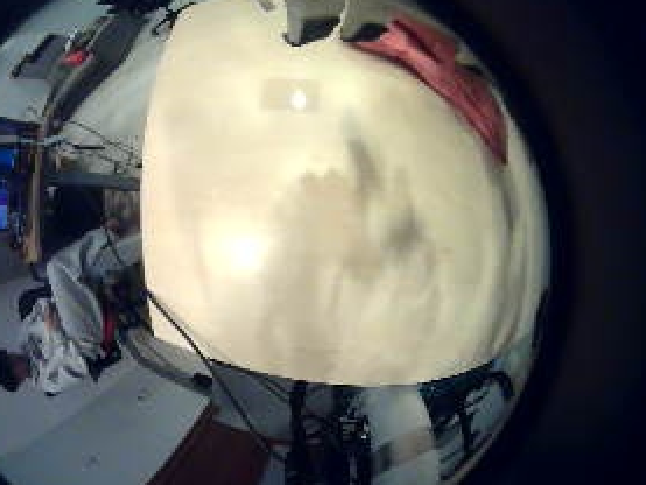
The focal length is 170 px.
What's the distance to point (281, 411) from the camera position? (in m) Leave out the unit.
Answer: 0.386
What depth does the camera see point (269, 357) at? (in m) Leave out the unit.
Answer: 0.193
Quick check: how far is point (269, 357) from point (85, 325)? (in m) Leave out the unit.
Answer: 0.990
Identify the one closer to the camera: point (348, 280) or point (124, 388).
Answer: point (348, 280)
